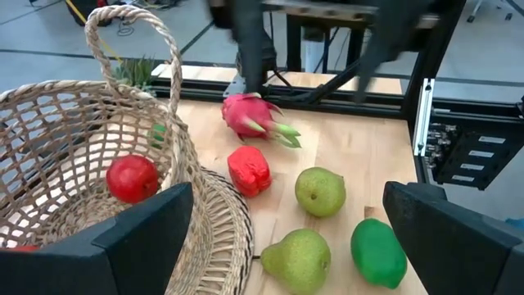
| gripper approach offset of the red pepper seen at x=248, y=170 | 12.3 in |
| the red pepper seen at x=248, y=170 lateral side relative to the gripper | left |
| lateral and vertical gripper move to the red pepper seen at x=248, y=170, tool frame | 1.5 in left, 5.1 in down |
